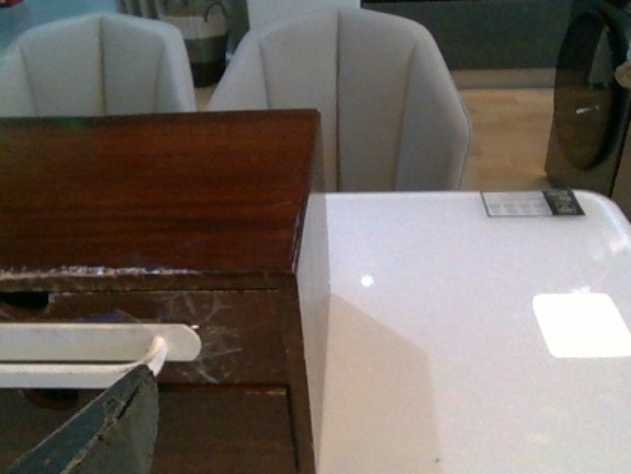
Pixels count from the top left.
In this picture, how far from the camera is the small card at pixel (533, 202), in m? Digits only.
0.867
How far back from the lens is the handle at pixel (37, 352), in m? Digits only.
0.391
What's farther from the viewpoint: the point at (136, 283) or the point at (35, 65)?
point at (35, 65)
How far back from the point at (138, 312) is the point at (427, 418) along the optical axis, in m? Digits only.
0.158
Depth estimate for the point at (223, 423), please. I need it in m. Digits only.
0.421
